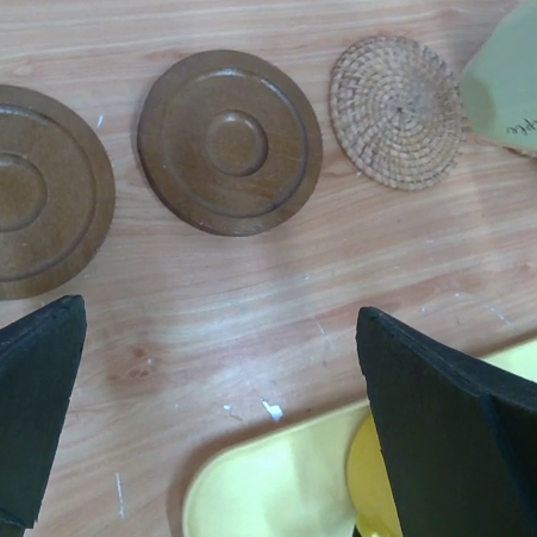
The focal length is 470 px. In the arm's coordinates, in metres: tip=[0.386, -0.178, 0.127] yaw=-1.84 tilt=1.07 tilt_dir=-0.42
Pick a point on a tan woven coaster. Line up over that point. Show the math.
Tan woven coaster: pixel (398, 117)
Spot straight below the gripper: (168, 323)
Offset right in the picture: about 0.145 m
Offset up in the picture: about 0.139 m
Picture right, in the arm's axes = (cos(yaw), sin(yaw)) = (cos(-1.84), sin(-1.84)) = (-0.266, -0.964)
Picture up, in the arm's axes = (-sin(yaw), cos(yaw)) = (0.964, -0.266)
Move = offset right * picture right + offset up * picture up = 0.145 * (-0.266, -0.964) + 0.139 * (0.964, -0.266) = (0.095, -0.177) m
New position = tip + move = (0.386, -0.178) + (0.095, -0.177) = (0.481, -0.355) m
Length of the move = sqrt(0.095^2 + (-0.177)^2) = 0.201 m
Already lined up (within 0.02 m)? 0.201 >= 0.02, so no
